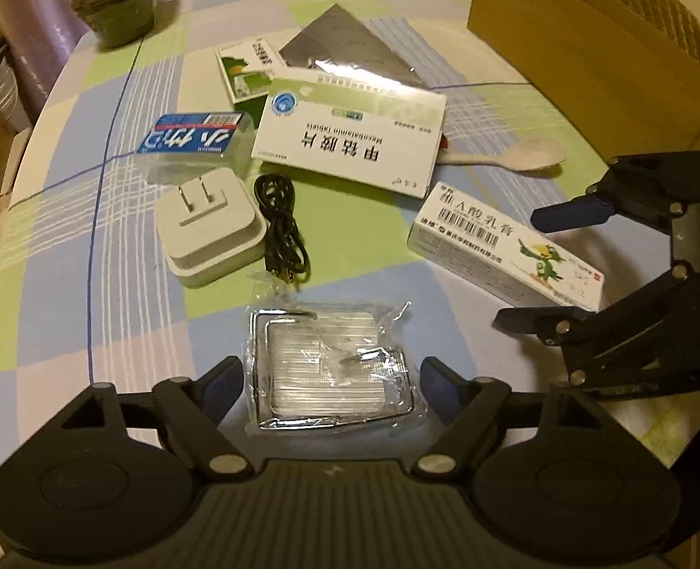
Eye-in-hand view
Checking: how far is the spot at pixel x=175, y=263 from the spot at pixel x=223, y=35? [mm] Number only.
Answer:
327
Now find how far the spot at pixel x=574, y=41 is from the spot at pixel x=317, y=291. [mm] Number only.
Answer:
328
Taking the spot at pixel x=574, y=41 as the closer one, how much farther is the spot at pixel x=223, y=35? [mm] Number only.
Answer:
103
